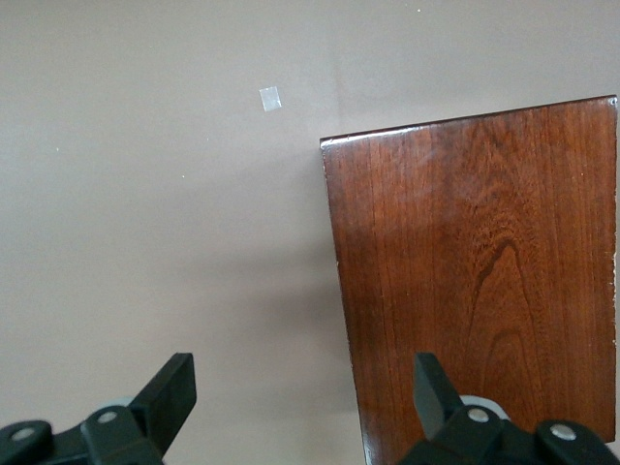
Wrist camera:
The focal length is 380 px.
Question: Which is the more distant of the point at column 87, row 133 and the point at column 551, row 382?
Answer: the point at column 87, row 133

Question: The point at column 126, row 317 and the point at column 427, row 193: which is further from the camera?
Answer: the point at column 126, row 317

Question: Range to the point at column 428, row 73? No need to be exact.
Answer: 51 centimetres

